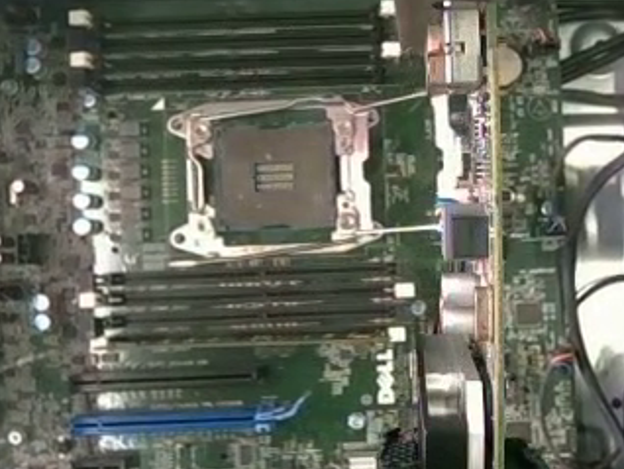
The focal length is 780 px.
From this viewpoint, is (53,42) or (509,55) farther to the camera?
(53,42)

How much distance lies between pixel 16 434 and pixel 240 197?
0.16 meters

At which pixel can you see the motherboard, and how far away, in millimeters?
[254,344], 384 millimeters

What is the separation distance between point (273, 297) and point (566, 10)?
20.7cm

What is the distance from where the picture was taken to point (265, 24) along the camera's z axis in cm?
38.8

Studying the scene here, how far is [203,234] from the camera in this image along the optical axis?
1.272ft

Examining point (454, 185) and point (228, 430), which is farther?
point (228, 430)

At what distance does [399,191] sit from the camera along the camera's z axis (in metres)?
0.38

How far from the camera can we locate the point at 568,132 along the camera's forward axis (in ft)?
1.24

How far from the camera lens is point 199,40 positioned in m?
0.39

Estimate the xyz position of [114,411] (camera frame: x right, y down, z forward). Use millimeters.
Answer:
(-94, 86, 391)

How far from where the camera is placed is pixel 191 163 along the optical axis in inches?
15.25

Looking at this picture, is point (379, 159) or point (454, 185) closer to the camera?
point (454, 185)

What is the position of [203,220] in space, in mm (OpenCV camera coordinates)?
(-52, -7, 387)

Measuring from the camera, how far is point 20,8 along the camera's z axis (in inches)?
15.78

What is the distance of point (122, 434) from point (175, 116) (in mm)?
157

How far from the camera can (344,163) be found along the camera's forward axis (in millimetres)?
376

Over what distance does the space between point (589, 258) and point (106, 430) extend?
0.825ft

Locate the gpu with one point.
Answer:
(473,224)

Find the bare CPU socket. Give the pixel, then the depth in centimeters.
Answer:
(277,169), 38.5 centimeters
